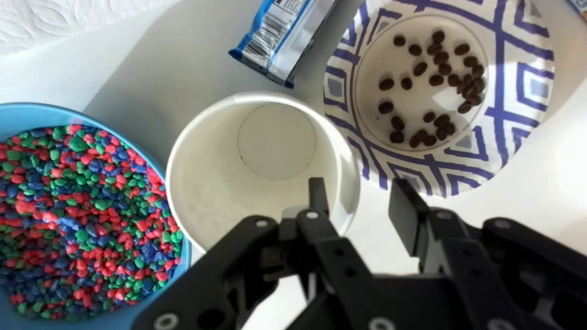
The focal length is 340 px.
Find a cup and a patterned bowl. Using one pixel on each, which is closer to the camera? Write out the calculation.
Cup: pixel (257, 172), depth ≈ 26.6 cm
Patterned bowl: pixel (505, 91), depth ≈ 23.9 cm
Comparison: 23.9 < 26.6
Answer: patterned bowl
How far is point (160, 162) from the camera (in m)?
0.266
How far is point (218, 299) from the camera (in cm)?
8.6
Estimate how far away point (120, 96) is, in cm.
25.3
